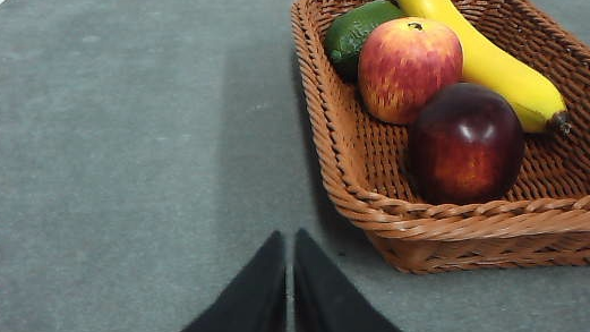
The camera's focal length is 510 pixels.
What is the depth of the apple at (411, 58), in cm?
33.4
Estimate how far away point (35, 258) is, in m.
0.27
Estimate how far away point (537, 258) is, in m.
0.25
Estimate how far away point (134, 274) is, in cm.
26.3
